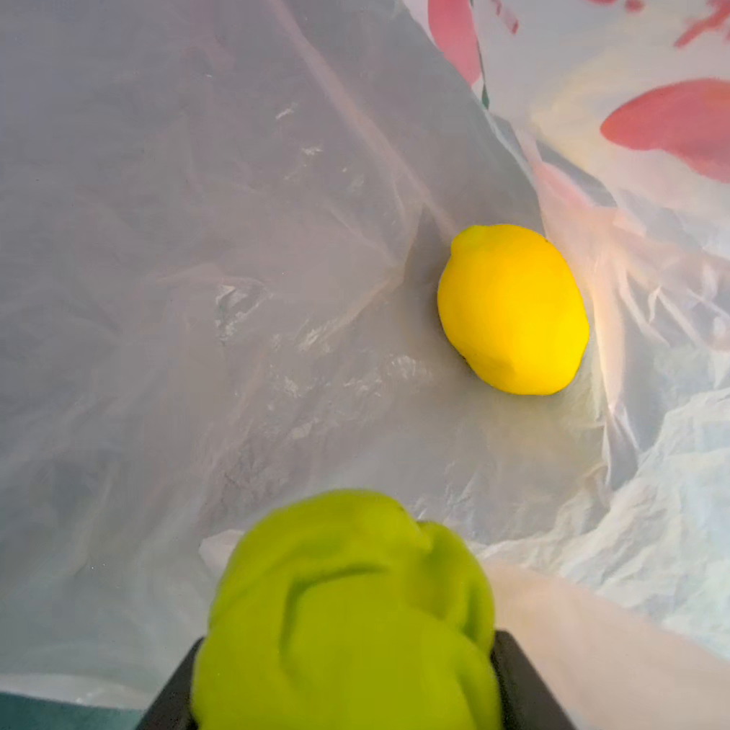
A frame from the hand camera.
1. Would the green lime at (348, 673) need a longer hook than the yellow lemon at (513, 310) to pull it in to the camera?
no
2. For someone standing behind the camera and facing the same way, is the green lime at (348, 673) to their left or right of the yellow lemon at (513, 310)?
left
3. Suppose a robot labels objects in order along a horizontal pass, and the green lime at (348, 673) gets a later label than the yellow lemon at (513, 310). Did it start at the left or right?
right
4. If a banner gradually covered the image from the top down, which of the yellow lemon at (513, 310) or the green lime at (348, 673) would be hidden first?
the yellow lemon
